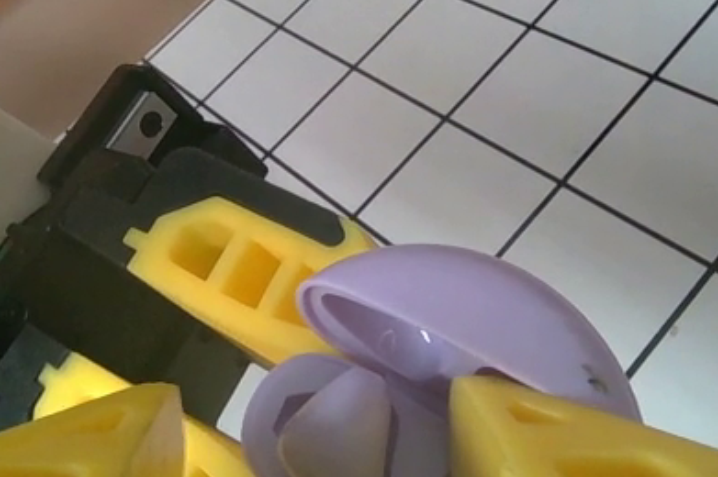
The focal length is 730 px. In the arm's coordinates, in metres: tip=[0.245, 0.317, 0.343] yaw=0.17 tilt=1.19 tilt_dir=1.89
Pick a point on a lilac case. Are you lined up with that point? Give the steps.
Lilac case: pixel (423, 316)
Spot straight below the gripper: (314, 418)
Offset right in the image ≈ 0.017 m
Offset up in the image ≈ 0.007 m
Image right, in the arm's axes = (cos(yaw), sin(yaw)) = (cos(0.17), sin(0.17)) = (0.986, 0.169)
Image up, in the arm's axes = (-sin(yaw), cos(yaw)) = (-0.169, 0.986)
Move = offset right · image right + offset up · image up = 0.017 · (0.986, 0.169) + 0.007 · (-0.169, 0.986) = (0.016, 0.010) m
New position = tip + move = (0.245, 0.317) + (0.016, 0.010) = (0.261, 0.327) m
Distance to move = √(0.016² + 0.010²) = 0.019 m
Lined up (within 0.02 m)? 0.019 < 0.02, so yes
